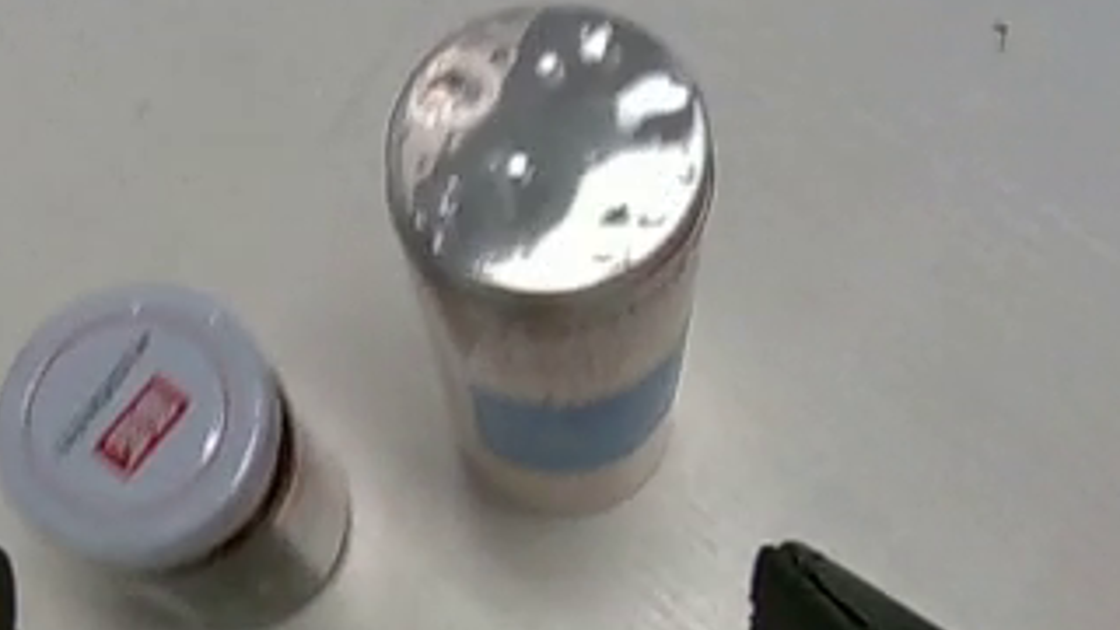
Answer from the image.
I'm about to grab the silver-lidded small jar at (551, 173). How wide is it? Roughly 5.2 cm.
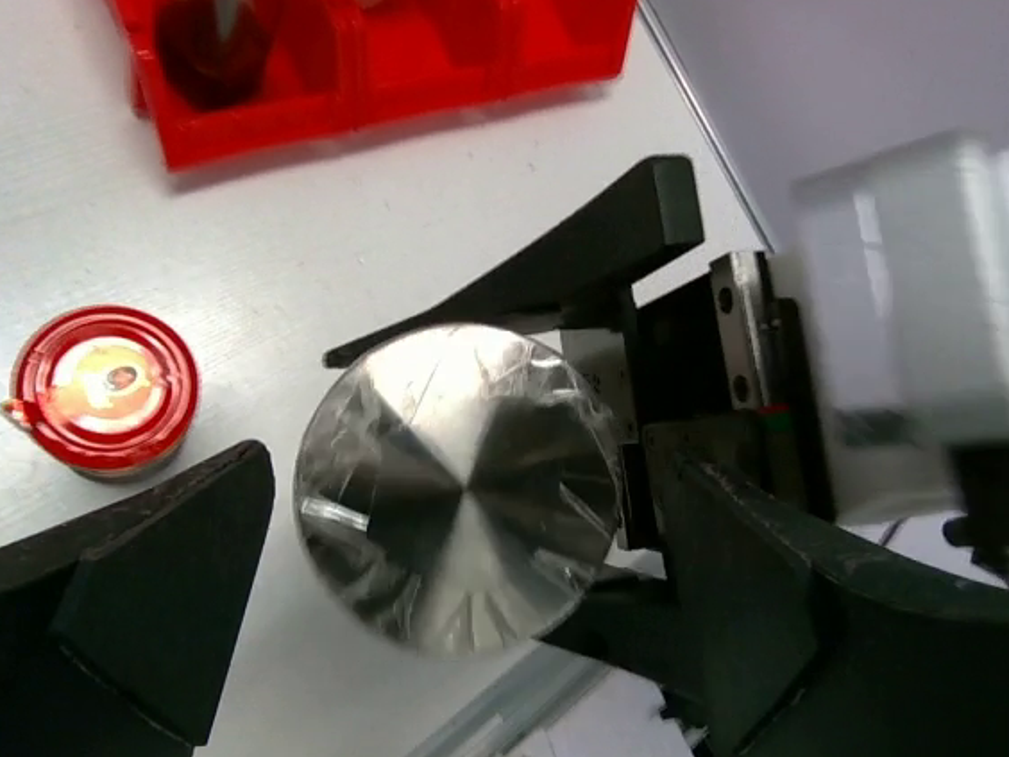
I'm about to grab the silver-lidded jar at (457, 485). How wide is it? Roughly 6.9 cm.
